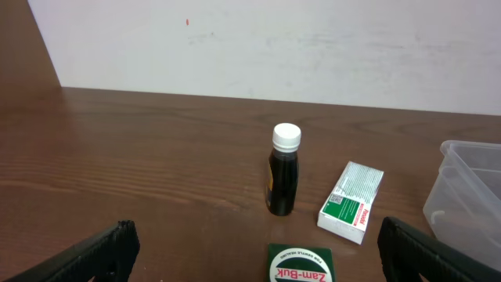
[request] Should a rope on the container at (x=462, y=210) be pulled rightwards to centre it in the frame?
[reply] no
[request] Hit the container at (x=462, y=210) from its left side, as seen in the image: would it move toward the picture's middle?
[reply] no
